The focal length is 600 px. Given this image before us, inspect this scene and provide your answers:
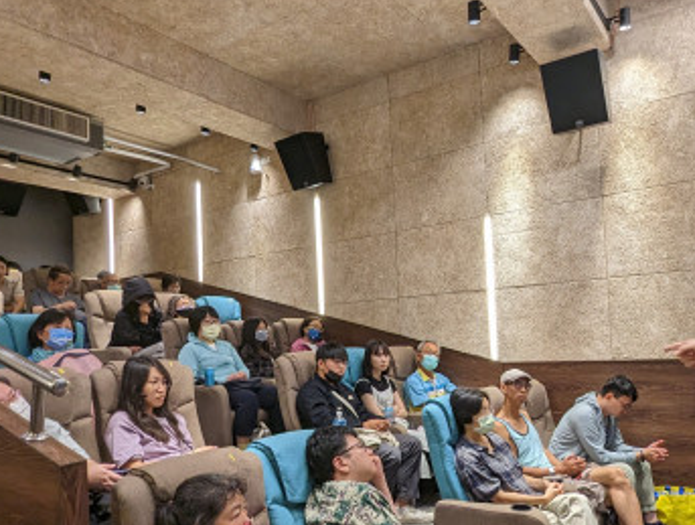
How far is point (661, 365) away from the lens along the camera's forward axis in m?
4.14

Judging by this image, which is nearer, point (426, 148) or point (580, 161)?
point (580, 161)

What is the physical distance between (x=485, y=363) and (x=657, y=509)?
1836 mm

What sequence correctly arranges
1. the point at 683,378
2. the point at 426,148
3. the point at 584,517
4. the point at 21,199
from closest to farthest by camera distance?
the point at 584,517, the point at 683,378, the point at 426,148, the point at 21,199

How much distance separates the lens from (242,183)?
7.40 m

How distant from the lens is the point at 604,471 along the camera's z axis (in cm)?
307

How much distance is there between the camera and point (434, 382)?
483 cm

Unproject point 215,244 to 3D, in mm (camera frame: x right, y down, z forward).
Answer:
(-1601, -197, 7623)

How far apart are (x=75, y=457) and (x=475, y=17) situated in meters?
4.23

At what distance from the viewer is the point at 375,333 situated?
5.97 m

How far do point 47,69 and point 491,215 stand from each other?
13.6 ft

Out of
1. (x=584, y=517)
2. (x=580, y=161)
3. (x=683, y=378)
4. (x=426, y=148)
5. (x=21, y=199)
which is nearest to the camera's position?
(x=584, y=517)

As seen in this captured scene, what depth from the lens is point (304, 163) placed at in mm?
6459

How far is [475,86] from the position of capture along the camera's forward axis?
556cm

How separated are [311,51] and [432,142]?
139 cm

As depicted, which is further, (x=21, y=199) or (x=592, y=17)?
(x=21, y=199)

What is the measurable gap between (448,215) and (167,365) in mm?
3077

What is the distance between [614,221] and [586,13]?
1510 millimetres

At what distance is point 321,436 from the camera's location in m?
2.10

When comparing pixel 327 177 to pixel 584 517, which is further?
pixel 327 177

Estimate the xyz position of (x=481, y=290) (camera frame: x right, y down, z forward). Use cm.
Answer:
(120, 26, 532)

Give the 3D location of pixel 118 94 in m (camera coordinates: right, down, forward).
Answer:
(-2.24, -1.63, 6.31)

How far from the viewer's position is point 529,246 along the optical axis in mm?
5057
